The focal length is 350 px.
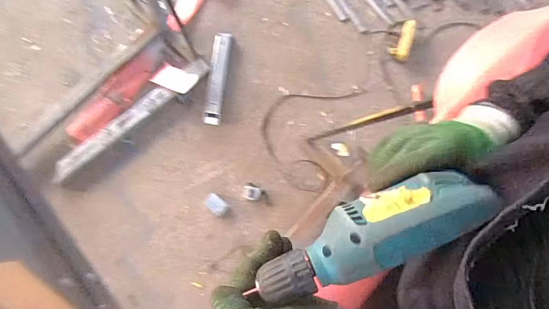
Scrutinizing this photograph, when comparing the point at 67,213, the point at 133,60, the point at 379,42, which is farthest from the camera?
the point at 379,42

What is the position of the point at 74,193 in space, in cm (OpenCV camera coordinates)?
(-82.8, 16.4, 133.5)

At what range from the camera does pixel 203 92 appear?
144.3 centimetres

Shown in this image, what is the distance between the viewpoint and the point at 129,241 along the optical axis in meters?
1.285

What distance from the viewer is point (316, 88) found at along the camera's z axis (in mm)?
1571

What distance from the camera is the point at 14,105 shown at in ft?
4.661

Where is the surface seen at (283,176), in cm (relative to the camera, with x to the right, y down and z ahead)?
(2.9, 8.9, 143.3)

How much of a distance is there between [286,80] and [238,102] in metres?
0.240

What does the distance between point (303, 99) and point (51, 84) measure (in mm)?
1145

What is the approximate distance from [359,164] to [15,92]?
156.0 centimetres

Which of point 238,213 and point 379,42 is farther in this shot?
point 379,42

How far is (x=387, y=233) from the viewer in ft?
1.019

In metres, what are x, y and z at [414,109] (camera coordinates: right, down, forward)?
(0.307, -0.100, 0.825)

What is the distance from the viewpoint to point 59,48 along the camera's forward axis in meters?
1.525

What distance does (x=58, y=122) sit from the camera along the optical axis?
1379 millimetres

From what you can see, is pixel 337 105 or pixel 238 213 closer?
pixel 238 213

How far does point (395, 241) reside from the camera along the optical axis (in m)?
0.311

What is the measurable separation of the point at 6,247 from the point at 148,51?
4.099ft

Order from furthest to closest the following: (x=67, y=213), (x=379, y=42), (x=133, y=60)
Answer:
(x=379, y=42) > (x=133, y=60) > (x=67, y=213)

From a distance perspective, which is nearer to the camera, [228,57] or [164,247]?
[164,247]

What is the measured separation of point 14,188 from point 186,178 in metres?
0.946

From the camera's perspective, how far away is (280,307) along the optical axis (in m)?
0.310

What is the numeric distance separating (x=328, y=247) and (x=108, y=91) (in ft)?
4.578
